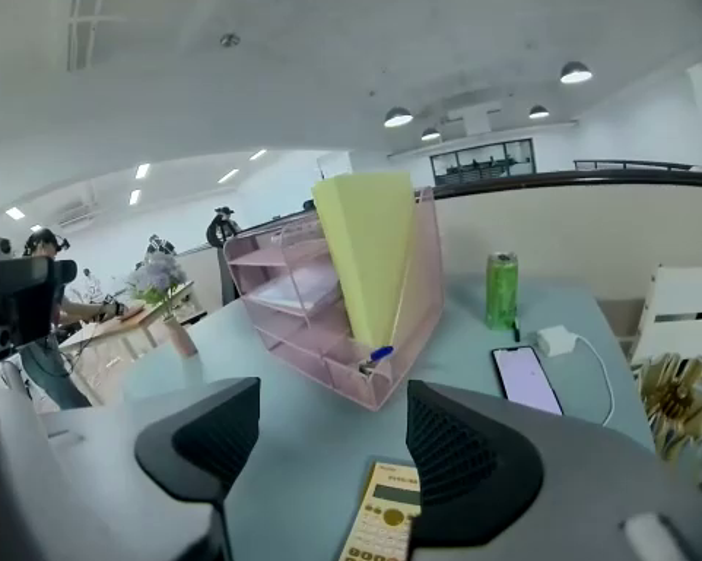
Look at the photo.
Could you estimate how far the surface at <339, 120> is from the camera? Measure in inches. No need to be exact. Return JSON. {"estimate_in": 159}
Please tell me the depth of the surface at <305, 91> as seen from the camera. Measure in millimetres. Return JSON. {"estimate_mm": 3151}
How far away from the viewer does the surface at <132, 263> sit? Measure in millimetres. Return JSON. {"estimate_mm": 4567}
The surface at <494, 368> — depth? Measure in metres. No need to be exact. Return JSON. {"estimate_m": 0.32}
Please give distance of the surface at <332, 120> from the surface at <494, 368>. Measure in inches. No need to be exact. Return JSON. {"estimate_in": 196}
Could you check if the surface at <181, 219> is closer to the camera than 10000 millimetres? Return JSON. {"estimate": true}
